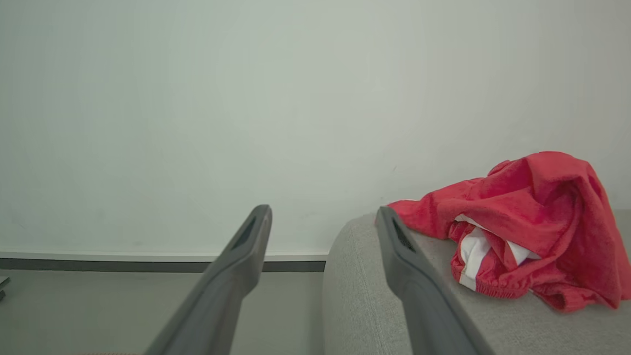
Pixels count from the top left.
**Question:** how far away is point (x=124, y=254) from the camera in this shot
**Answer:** Roughly 79.2cm.

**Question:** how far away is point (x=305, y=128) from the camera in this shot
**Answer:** Roughly 67.6cm.

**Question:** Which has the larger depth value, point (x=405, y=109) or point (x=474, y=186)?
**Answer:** Point (x=405, y=109).

